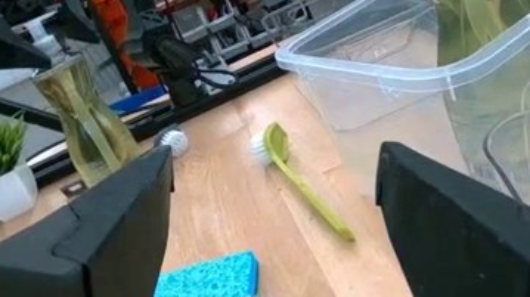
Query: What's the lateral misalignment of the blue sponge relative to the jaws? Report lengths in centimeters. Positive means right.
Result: -3.2
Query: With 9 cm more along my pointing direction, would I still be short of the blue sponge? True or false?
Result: true
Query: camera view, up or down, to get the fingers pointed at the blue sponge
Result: down
